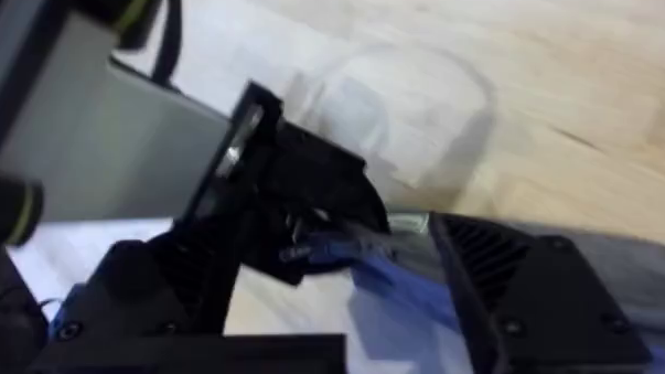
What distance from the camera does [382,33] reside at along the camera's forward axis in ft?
1.23

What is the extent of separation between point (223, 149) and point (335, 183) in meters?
0.07

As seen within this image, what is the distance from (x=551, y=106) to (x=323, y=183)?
188 millimetres

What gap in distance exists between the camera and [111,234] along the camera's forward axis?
0.48m

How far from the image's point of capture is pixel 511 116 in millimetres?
306

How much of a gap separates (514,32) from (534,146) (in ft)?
0.32

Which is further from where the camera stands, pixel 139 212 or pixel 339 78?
pixel 339 78

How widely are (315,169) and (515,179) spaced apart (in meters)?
0.16

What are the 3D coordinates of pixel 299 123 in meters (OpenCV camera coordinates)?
(-0.032, -0.063, 0.396)

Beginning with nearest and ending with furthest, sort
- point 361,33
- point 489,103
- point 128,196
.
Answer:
point 128,196 < point 489,103 < point 361,33

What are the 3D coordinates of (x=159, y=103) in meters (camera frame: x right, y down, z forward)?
(-0.063, -0.031, 0.148)

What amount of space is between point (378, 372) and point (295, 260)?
0.14m

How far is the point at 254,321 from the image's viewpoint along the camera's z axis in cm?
37.1

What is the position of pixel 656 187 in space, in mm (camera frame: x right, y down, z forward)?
(208, 0, 257)

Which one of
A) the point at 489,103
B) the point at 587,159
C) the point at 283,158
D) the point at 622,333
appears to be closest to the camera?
the point at 622,333

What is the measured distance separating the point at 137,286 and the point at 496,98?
0.934 ft

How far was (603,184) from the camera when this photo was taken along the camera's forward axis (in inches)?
10.63

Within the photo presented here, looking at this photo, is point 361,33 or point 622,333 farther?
point 361,33

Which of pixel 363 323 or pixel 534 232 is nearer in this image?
pixel 534 232

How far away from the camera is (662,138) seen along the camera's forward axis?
0.26m

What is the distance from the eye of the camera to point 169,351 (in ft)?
0.33

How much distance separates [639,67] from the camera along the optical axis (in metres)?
0.27

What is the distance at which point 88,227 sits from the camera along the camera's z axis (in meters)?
0.51
